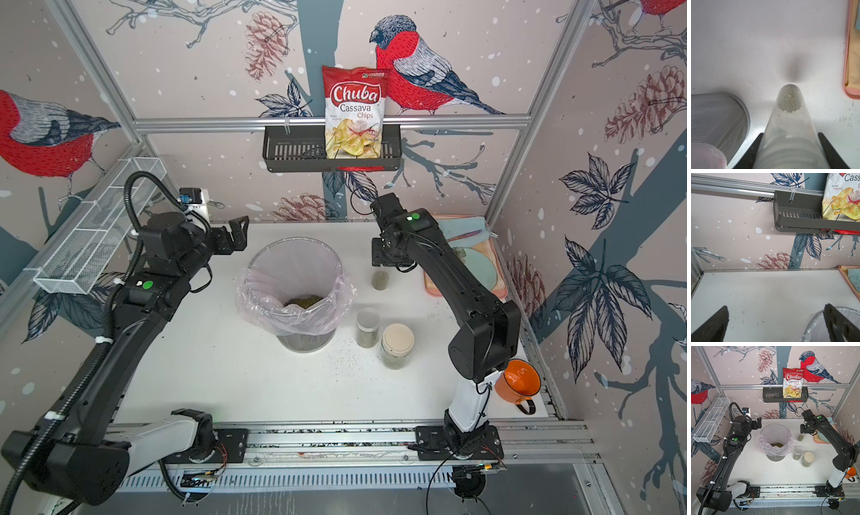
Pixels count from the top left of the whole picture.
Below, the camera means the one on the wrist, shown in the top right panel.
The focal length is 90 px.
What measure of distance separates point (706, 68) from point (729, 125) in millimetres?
215

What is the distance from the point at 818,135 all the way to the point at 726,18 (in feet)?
1.306

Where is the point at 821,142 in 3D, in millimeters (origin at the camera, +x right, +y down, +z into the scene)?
(38, 45, 73)

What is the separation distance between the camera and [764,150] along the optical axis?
0.066m

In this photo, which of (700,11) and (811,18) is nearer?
(811,18)

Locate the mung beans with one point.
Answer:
(789, 101)

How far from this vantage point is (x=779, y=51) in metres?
0.298

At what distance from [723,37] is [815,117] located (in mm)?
381

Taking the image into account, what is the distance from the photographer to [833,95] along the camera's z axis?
26.8cm

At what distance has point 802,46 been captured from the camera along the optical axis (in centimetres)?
28.3

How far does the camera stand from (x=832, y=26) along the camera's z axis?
26.2 centimetres

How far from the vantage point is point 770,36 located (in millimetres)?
303

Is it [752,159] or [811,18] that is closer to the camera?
[752,159]

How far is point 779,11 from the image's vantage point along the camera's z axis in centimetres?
29.4

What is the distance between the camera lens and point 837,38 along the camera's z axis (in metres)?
0.260

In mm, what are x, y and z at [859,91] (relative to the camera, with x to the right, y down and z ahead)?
(251, 21, 246)

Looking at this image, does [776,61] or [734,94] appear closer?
[776,61]

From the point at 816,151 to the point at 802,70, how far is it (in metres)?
0.249

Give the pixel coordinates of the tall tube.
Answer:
(789, 116)
